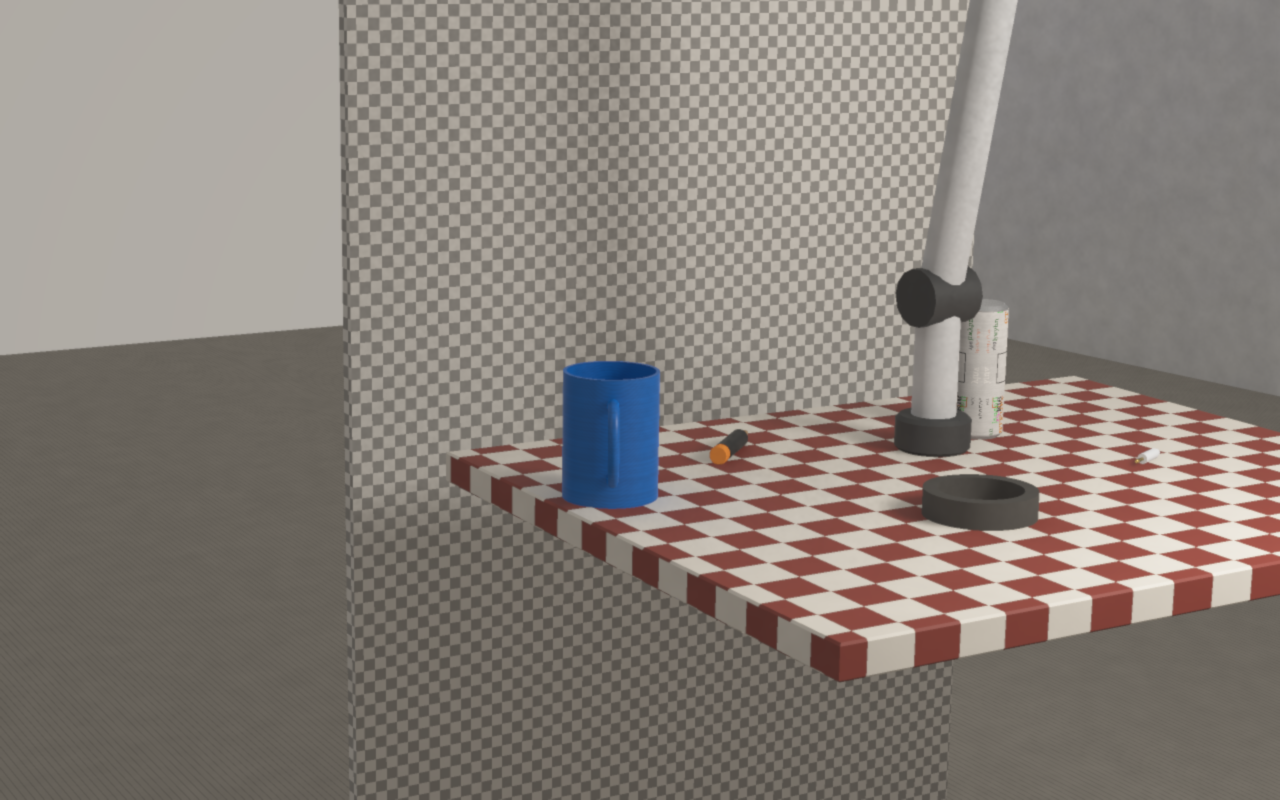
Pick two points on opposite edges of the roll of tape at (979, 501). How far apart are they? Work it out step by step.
Real size ≈ 9.9 cm
Endpoints: (922, 499), (1038, 505)
Size in the image = √((1038 − 922)² + (505 − 499)²) = 116 px
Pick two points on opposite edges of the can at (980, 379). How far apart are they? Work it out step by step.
Real size ≈ 13.9 cm
Endpoints: (978, 439), (985, 299)
Size in the image = √((985 − 978)² + (439 − 299)²) = 140 px
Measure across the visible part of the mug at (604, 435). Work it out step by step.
Real size ≈ 8.4 cm
Endpoints: (562, 435), (658, 435)
Size in the image = 658 − 562 = 96 px
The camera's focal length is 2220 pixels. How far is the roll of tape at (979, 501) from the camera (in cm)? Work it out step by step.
Distance from the camera = focal length × real size ÷ size in the image = 2220 × 9.9 ÷ 116 = 189.5 cm
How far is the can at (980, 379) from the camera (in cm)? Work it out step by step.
Distance from the camera = focal length × real size ÷ size in the image = 2220 × 13.9 ÷ 140 = 220.4 cm
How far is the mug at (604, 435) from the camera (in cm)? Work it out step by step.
Distance from the camera = focal length × real size ÷ size in the image = 2220 × 8.4 ÷ 96 = 194.2 cm
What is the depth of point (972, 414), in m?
2.191
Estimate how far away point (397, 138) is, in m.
2.246
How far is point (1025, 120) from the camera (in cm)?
643.1
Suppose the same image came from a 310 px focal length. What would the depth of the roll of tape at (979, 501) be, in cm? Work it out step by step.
Distance from the camera = focal length × real size ÷ size in the image = 310 × 9.9 ÷ 116 = 26.5 cm
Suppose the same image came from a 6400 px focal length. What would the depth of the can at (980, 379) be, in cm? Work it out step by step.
Distance from the camera = focal length × real size ÷ size in the image = 6400 × 13.9 ÷ 140 = 635.4 cm
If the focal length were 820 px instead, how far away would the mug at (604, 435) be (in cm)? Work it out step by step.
Distance from the camera = focal length × real size ÷ size in the image = 820 × 8.4 ÷ 96 = 71.8 cm
